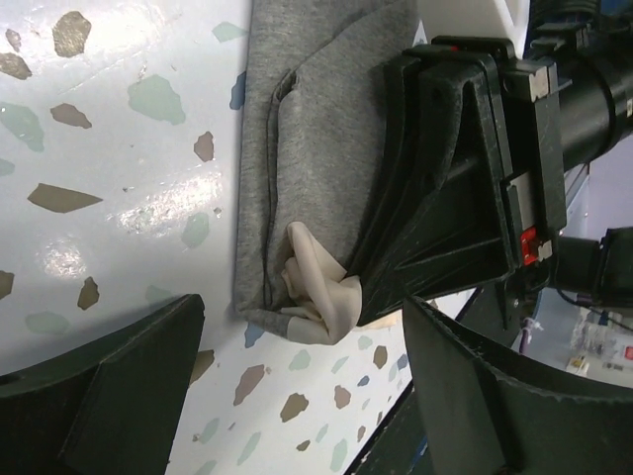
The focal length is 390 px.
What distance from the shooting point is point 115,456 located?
0.084 m

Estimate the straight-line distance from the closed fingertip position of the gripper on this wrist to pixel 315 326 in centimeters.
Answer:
1.4

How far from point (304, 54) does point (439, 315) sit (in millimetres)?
123

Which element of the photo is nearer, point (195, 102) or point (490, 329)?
point (195, 102)

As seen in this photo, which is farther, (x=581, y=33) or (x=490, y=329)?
(x=490, y=329)

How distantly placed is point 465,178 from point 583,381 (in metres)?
0.106

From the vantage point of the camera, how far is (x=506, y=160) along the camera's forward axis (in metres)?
0.150

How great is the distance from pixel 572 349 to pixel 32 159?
0.890m

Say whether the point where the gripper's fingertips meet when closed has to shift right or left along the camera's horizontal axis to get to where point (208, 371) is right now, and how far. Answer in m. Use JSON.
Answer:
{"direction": "left", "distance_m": 0.040}

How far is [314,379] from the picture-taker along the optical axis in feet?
0.695

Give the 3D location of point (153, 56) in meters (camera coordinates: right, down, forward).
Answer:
(-0.056, -0.061, 0.127)

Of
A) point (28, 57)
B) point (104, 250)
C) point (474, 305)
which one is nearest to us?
point (28, 57)

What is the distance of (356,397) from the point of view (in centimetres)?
24.4

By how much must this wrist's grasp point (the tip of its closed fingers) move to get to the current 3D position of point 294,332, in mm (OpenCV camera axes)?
(-3, 12, 6)

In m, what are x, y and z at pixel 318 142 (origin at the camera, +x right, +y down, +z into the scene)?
(-0.002, -0.044, 0.173)

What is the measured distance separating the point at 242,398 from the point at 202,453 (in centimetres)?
2.7

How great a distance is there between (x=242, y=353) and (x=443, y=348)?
0.335 feet

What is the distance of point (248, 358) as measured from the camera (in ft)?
0.578

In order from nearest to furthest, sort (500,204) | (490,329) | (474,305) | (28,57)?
(28,57)
(500,204)
(474,305)
(490,329)

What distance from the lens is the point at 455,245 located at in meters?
0.176

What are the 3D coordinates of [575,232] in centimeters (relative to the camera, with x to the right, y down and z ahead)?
(43.1, -1.5, 65.3)

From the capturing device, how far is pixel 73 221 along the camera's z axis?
0.385 ft

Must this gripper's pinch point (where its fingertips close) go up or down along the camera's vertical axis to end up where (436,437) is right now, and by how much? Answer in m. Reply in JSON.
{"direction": "down", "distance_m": 0.030}

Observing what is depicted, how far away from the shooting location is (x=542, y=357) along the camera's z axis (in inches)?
23.69

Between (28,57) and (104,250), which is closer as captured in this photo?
(28,57)

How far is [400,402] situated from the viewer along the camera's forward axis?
0.288 m

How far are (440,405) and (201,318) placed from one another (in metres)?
0.090
